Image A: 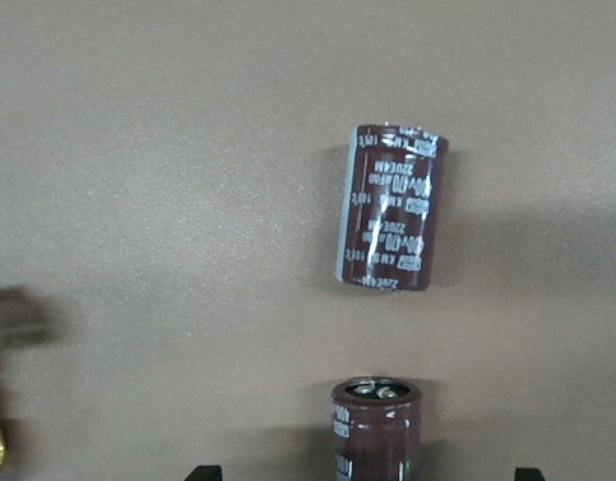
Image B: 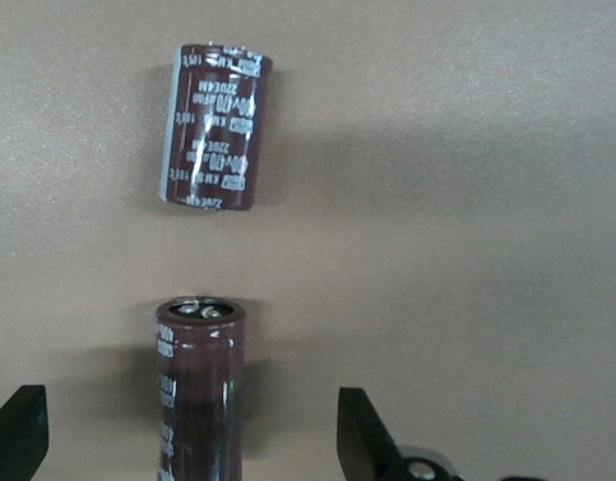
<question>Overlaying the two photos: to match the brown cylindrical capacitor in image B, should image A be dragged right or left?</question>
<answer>left</answer>
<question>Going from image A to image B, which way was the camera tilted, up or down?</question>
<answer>down</answer>
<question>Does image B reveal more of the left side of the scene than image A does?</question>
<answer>no</answer>
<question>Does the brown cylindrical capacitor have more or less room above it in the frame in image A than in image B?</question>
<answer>more</answer>
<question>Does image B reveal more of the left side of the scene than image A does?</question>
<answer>no</answer>
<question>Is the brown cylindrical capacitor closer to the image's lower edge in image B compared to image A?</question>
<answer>no</answer>
